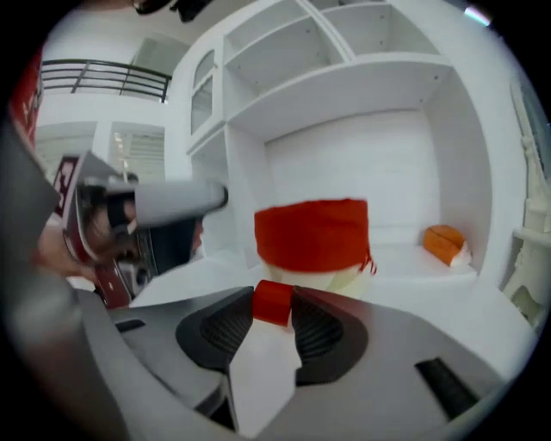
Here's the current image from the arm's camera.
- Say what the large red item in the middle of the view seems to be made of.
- It seems to be made of fabric.
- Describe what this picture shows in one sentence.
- A wide-angle view from a gripper shows its black fingers at a small red object, with a red fabric-like item and an orange item in a white shelving unit beyond.
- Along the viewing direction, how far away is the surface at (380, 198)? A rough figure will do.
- 381 mm, roughly.
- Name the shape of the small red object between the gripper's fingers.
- Roughly a cube or block
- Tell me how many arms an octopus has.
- An octopus has eight arms.
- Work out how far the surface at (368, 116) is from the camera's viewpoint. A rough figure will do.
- Roughly 334 mm from the viewpoint.
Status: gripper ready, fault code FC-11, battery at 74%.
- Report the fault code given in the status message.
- The fault code is FC-11.
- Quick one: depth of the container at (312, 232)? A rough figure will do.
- I'd estimate 126 mm.
